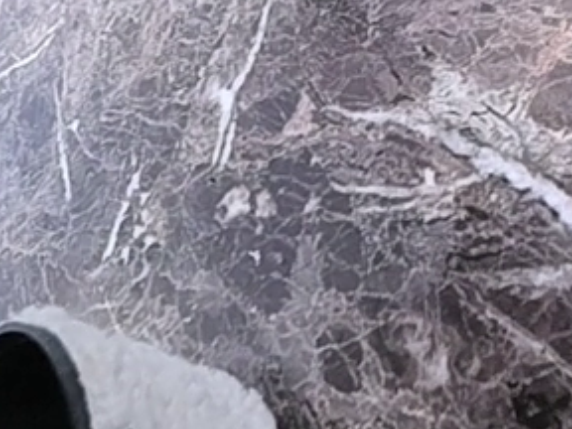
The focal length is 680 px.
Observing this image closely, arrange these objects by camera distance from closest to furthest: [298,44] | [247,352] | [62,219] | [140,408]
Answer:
[140,408], [247,352], [298,44], [62,219]

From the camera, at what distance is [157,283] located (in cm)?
24.1

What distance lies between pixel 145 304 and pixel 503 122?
0.14m

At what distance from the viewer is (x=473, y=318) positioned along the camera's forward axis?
150mm

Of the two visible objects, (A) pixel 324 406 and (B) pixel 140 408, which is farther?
(A) pixel 324 406

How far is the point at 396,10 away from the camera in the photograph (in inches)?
7.54

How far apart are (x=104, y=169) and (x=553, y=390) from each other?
0.716 ft

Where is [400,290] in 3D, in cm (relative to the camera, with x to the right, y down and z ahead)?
(2.8, 1.8, 16.7)

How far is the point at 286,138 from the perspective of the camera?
0.693 feet

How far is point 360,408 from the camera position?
0.17 metres

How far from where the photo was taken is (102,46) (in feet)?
1.08

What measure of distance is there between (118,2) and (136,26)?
34mm

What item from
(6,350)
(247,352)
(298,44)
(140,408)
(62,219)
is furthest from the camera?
(62,219)

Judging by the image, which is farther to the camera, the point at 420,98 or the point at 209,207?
the point at 209,207

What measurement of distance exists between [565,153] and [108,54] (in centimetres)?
24.0

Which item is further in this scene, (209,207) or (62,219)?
(62,219)

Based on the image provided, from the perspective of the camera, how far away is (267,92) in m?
0.22

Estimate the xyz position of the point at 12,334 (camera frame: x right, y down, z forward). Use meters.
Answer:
(-0.068, 0.030, 0.159)

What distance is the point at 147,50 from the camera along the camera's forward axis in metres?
0.29

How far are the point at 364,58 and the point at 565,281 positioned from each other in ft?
0.30

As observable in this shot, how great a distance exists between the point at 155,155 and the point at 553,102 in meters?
0.16

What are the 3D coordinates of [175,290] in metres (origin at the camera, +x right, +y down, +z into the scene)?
(-0.038, 0.026, 0.232)

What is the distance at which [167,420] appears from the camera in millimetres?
146
